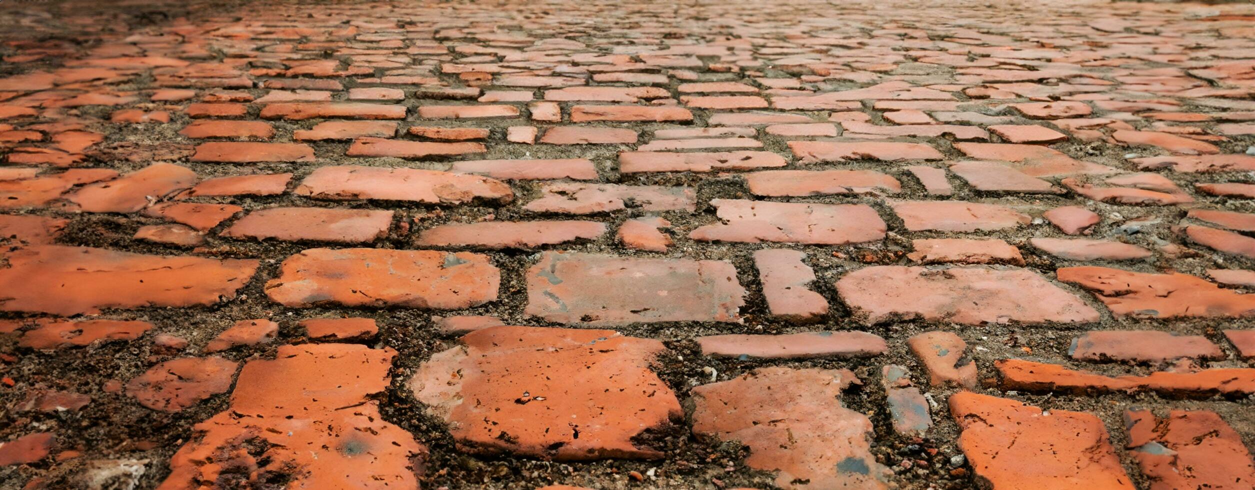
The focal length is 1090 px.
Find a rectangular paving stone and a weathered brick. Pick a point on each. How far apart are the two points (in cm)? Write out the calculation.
Rectangular paving stone: pixel (958, 295), depth ≈ 99.9 cm
Weathered brick: pixel (384, 279), depth ≈ 101.4 cm
Gap across the image ≈ 52.9 cm
Depth gap = 101.4 - 99.9 = 1.5 cm
Straight-line distance = √(gap across the image² + depth gap²) = √(52.9² + 1.5²) = 52.9 cm
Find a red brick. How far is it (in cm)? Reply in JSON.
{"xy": [550, 392], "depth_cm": 84.8}
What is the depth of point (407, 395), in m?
0.84
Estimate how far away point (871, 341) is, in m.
0.92
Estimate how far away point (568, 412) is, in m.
0.82
